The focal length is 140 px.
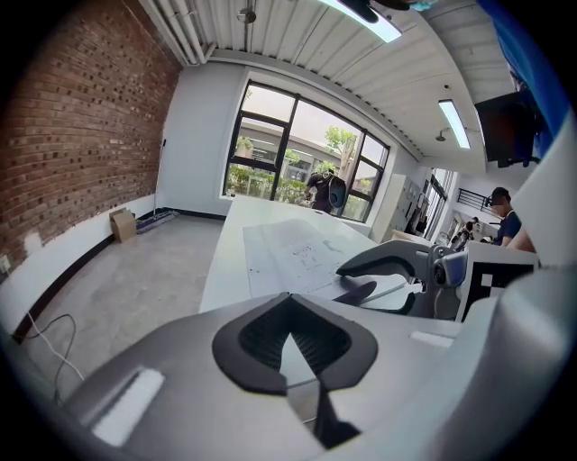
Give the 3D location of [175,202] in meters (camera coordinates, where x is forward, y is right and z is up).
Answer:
(1.955, -1.944, 0.453)

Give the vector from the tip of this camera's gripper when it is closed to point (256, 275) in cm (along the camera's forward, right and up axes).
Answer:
(8.5, -5.4, -1.7)

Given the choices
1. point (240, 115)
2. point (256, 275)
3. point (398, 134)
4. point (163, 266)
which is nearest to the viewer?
point (256, 275)

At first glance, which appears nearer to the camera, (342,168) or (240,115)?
(240,115)

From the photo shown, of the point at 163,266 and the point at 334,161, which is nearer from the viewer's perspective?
the point at 163,266

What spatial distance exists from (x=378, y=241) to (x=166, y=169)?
4.681 meters

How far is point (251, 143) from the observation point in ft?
7.139

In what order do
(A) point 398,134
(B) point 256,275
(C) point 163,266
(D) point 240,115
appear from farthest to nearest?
1. (A) point 398,134
2. (D) point 240,115
3. (C) point 163,266
4. (B) point 256,275

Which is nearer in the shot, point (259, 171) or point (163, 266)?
point (163, 266)

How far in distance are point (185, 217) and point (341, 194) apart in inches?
103.86

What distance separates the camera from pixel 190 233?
65.61 inches

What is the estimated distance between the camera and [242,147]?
215.9cm

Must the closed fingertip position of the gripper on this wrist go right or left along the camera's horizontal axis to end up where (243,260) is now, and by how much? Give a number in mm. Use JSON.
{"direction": "left", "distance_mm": 82}

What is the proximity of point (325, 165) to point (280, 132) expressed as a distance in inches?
44.05

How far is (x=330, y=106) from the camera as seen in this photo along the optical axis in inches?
82.59

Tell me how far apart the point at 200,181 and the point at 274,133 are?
5.097 ft

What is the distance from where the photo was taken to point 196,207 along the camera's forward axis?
2105mm

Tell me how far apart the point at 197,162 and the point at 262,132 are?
1237 millimetres

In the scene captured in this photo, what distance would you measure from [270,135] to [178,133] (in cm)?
157.4

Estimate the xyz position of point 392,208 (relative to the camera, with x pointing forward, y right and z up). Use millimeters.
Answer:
(2755, 2508, 471)

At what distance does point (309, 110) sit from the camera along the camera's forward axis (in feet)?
7.067

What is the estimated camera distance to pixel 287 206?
2.495 feet

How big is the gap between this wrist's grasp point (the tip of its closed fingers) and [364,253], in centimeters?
10.9

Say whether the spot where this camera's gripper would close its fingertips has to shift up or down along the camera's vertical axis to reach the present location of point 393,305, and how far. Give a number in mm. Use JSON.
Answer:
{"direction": "down", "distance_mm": 89}

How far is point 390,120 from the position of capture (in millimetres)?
2075

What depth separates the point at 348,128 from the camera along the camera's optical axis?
244.9 centimetres

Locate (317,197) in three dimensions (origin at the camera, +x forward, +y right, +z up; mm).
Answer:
(2152, 495, 498)
